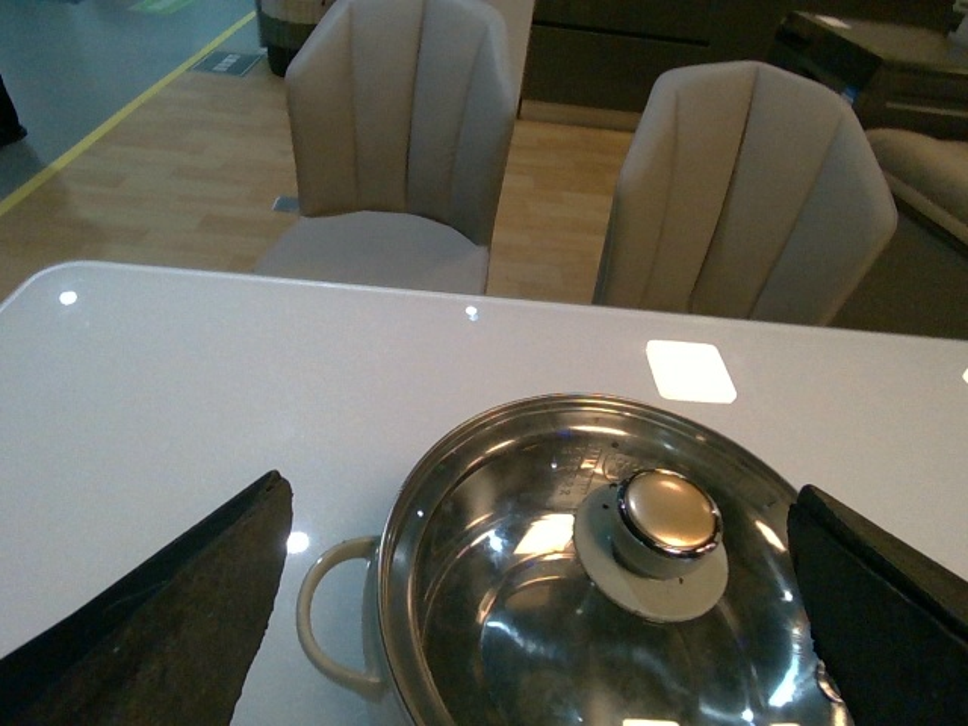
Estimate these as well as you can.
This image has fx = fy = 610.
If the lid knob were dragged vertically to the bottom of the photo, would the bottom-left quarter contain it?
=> No.
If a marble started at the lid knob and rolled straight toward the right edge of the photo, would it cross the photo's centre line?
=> No.
